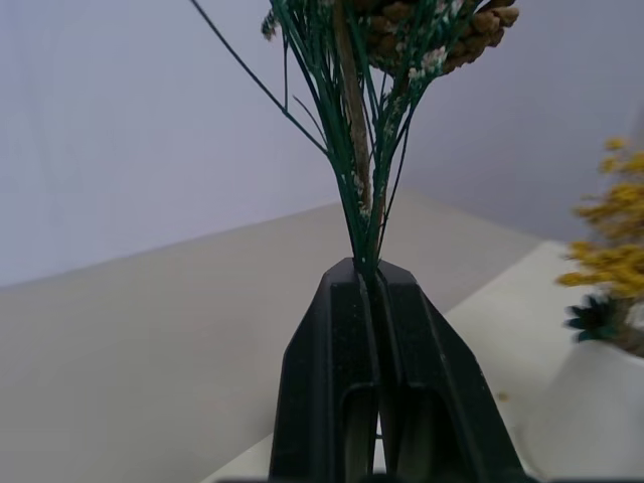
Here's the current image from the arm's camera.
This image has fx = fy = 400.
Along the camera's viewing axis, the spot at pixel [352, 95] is 9.4 cm out.
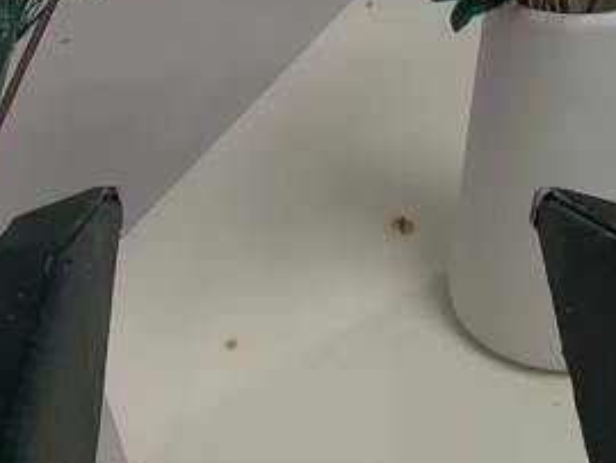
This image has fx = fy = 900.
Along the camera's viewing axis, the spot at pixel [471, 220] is 30.4 cm out.
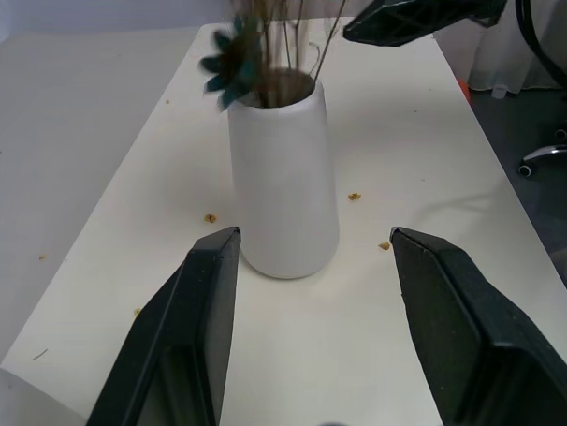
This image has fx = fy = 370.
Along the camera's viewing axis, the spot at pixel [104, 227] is 30.9 cm out.
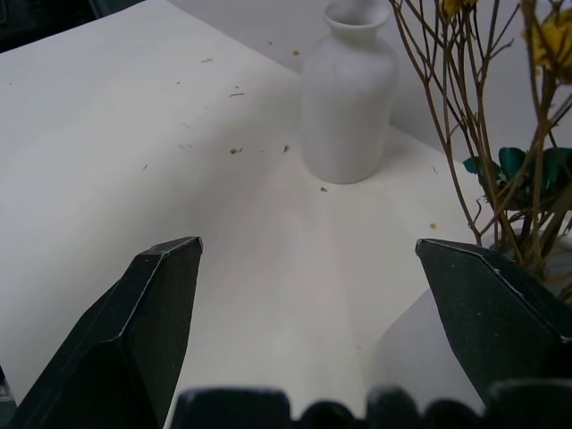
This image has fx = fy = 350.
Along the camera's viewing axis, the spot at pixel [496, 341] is 7.1 cm out.
